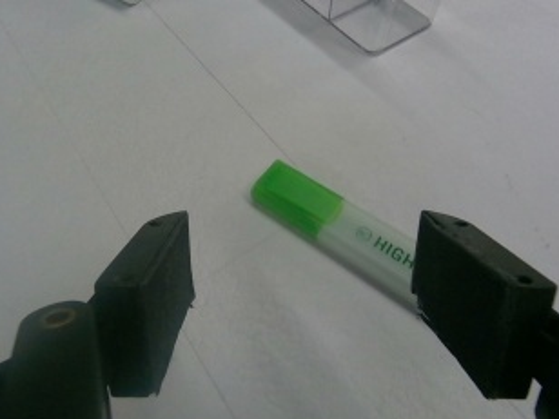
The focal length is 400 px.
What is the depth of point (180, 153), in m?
0.217
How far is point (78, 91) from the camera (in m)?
0.240
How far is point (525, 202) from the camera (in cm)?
20.1
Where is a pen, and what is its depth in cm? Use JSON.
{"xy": [360, 240], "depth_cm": 17.7}
